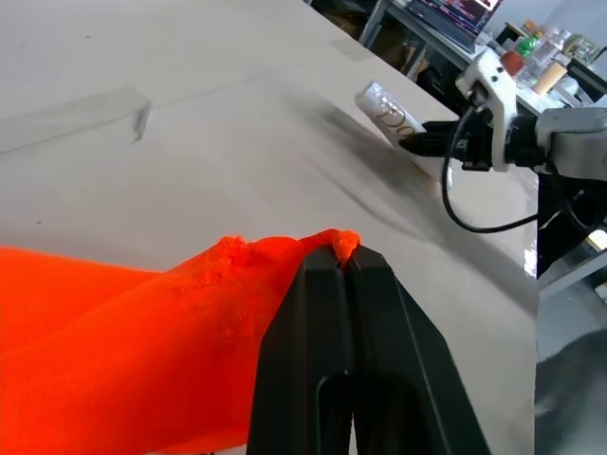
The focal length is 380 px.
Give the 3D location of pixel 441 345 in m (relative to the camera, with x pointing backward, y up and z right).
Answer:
(-0.065, -0.021, 0.024)

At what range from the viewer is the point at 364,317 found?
0.219 feet

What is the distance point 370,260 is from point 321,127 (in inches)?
13.75

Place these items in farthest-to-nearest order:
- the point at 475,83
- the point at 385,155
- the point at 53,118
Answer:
the point at 385,155 > the point at 475,83 > the point at 53,118

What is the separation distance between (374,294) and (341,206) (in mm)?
270

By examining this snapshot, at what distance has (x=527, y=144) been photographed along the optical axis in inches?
13.56

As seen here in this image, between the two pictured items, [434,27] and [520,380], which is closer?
[520,380]

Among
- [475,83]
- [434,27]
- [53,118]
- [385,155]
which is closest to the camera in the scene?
[53,118]

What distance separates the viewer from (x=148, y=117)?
297 millimetres

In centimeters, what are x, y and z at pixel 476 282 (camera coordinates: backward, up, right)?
(-36.0, -5.3, 16.8)

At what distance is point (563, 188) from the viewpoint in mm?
343

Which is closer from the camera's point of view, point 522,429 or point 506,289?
point 522,429

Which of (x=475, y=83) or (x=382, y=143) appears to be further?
(x=382, y=143)

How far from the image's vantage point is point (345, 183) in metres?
0.36

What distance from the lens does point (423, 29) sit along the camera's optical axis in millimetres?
1297

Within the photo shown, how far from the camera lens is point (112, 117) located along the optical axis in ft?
0.92

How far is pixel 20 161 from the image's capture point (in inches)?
8.67

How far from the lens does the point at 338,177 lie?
36.5 centimetres

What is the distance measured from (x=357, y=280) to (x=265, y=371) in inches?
1.04

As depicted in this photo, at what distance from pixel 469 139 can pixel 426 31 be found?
113.5cm

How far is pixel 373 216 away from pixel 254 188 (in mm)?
117

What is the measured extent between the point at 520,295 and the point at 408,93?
393 mm

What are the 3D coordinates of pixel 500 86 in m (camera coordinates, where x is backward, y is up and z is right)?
(-0.331, 0.127, 0.176)
